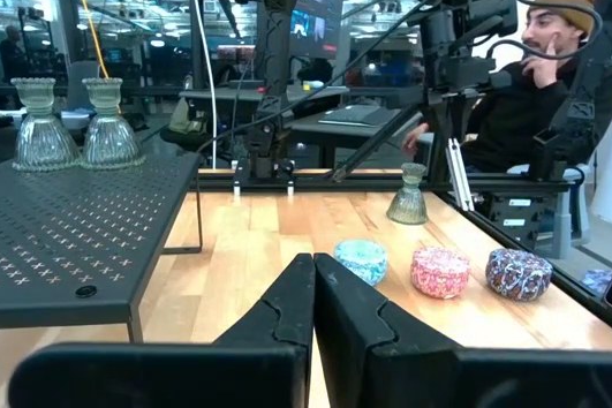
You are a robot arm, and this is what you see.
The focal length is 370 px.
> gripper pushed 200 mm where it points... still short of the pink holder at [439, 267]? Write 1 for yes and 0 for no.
1
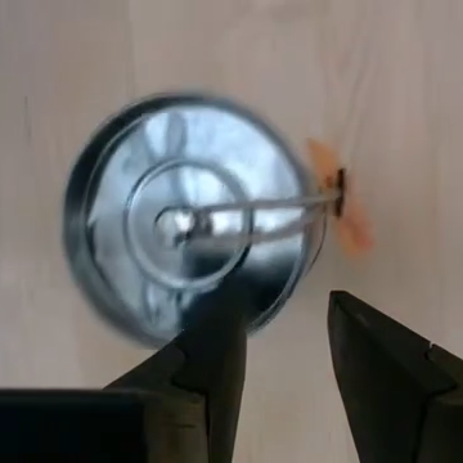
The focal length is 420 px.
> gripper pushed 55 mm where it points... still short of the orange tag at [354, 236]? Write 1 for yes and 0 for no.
1
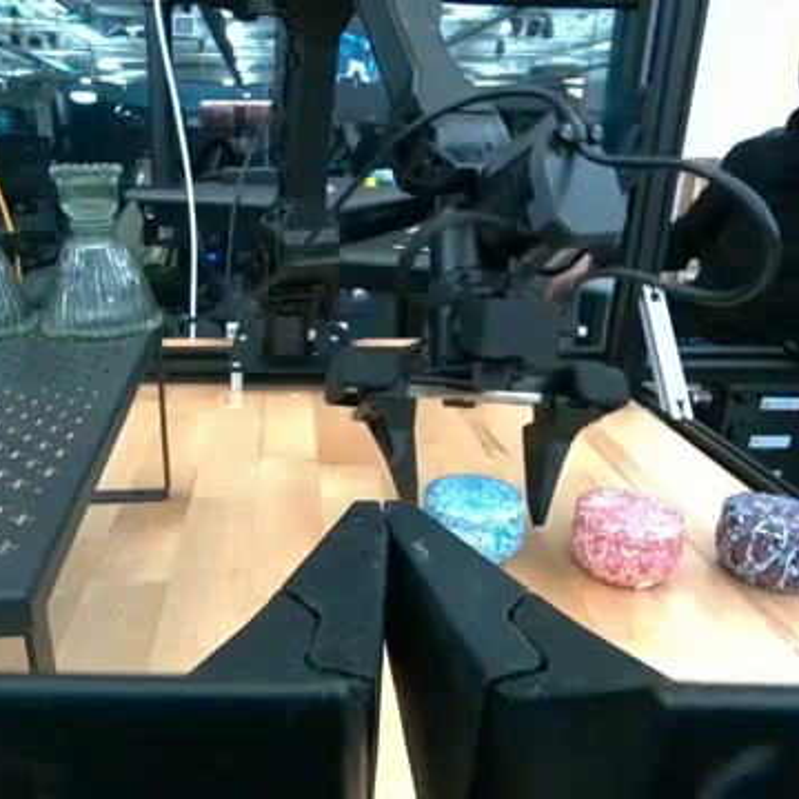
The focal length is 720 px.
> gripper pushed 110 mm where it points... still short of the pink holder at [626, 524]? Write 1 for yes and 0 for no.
1
